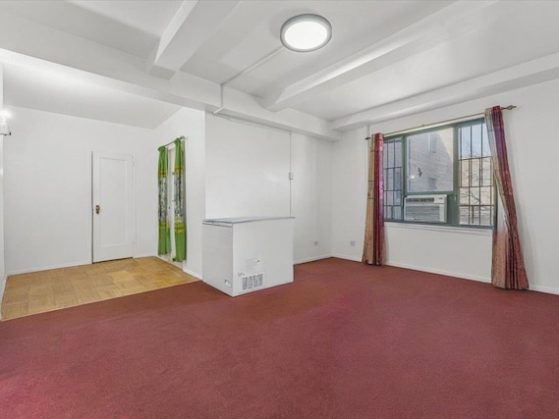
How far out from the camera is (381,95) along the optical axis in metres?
4.01

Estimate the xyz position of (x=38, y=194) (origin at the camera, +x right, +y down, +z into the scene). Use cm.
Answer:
(-404, -25, 470)

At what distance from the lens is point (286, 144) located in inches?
196

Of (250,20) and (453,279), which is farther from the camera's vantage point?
(453,279)

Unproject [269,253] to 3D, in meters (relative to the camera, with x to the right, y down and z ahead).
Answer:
(-0.13, 0.60, 3.69)

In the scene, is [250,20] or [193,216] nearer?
[250,20]

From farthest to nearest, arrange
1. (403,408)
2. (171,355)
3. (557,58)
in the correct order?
(557,58), (171,355), (403,408)

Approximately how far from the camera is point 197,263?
4244 millimetres

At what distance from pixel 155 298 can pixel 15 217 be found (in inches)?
124

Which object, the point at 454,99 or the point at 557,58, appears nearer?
the point at 557,58

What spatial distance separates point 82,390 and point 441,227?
456cm

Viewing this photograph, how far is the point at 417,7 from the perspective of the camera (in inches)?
85.4

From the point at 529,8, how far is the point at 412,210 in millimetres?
2951

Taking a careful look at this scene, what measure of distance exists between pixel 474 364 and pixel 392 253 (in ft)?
9.97

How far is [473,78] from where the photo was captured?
340 centimetres

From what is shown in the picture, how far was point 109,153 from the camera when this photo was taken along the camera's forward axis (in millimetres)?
5369

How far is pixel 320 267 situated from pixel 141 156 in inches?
170

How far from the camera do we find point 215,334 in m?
2.37

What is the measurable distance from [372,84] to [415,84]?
0.57m

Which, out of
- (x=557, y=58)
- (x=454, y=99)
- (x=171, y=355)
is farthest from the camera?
(x=454, y=99)

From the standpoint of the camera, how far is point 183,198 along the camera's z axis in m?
4.54

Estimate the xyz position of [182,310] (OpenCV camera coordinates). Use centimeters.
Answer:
(-103, 108, 292)

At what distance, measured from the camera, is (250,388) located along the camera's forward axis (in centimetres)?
167
